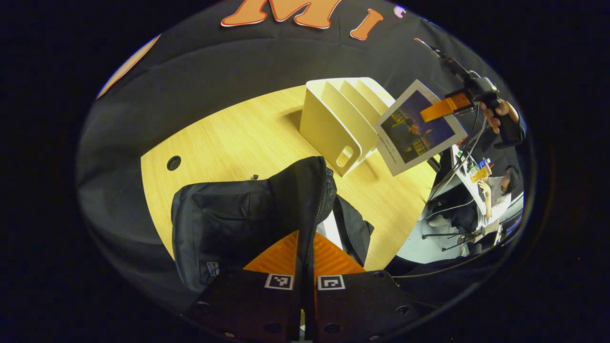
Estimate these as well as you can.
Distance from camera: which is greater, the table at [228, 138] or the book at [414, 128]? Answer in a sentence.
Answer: The table is more distant.
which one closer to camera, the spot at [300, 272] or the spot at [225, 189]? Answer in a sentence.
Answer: It's the spot at [300, 272].
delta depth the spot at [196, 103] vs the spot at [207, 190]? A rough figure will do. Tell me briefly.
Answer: Close to 0.06 m.
